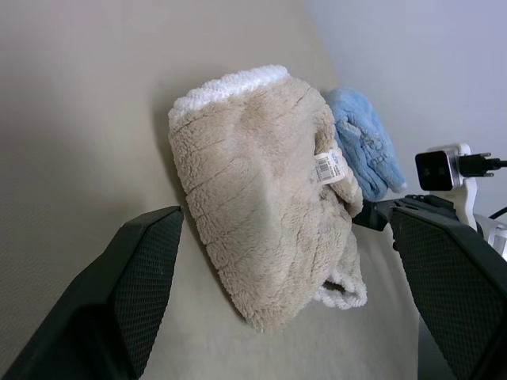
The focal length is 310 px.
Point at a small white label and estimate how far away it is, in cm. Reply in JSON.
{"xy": [329, 169], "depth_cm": 21.2}
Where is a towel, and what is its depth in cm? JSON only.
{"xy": [247, 131], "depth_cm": 15.1}
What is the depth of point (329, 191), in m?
0.221
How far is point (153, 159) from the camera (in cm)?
13.3
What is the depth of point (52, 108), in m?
0.107
